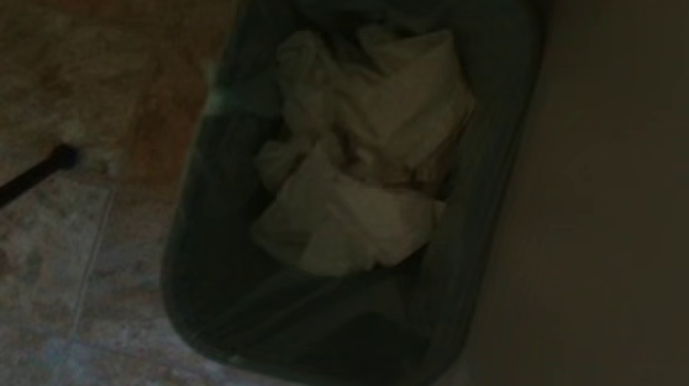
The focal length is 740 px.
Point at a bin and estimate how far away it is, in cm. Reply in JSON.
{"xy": [383, 327], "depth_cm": 70.2}
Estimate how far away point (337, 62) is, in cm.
80.1
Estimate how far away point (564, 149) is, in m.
0.518
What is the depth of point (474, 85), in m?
0.811
